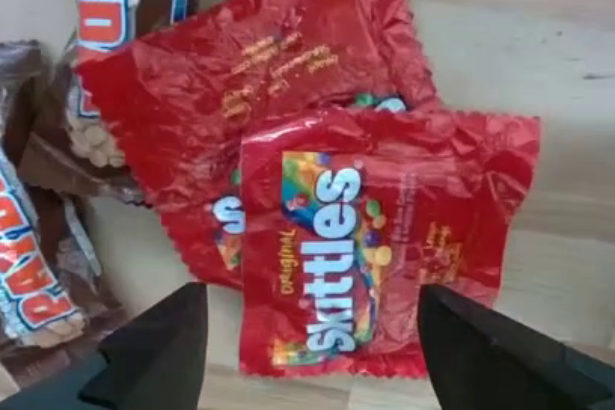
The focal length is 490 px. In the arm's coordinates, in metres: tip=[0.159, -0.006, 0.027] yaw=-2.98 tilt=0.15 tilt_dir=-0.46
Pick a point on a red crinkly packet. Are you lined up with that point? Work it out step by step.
Red crinkly packet: at (383, 192)
Going straight down, the gripper lands at: (330, 275)
Error right in the image: about 0.014 m
Error up in the image: about 0.023 m
Image right, in the arm's axes = (cos(yaw), sin(yaw)) = (cos(-2.98), sin(-2.98)) = (-0.987, -0.161)
Image up, in the arm's axes = (-sin(yaw), cos(yaw)) = (0.161, -0.987)
Move = error right * image right + error up * image up = 0.014 * (-0.987, -0.161) + 0.023 * (0.161, -0.987) = (-0.010, -0.025) m
Goal = tip + move = (0.159, -0.006) + (-0.010, -0.025) = (0.149, -0.031) m
Length of the move = sqrt((-0.010)^2 + (-0.025)^2) = 0.027 m
Lined up (within 0.02 m)? 0.027 >= 0.02, so no
